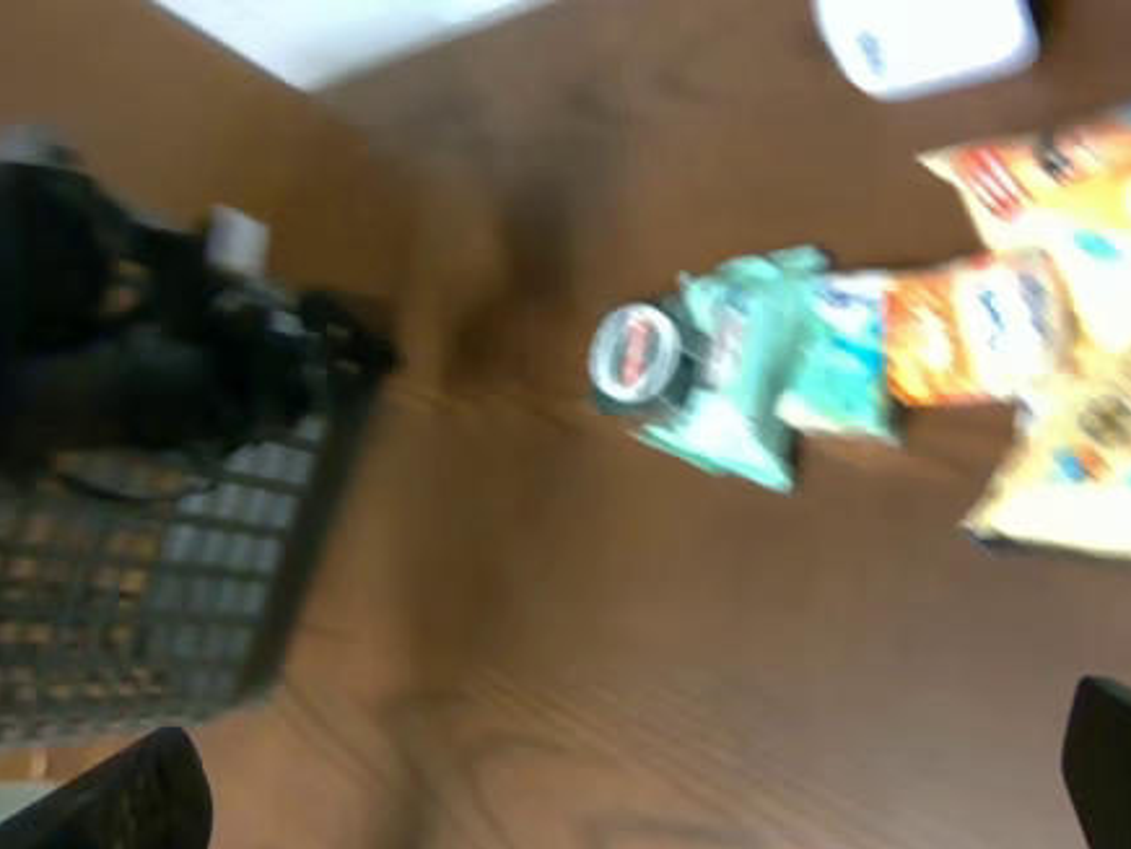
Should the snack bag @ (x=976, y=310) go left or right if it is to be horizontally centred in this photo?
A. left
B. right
A. left
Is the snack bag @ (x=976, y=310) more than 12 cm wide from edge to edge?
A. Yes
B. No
B. No
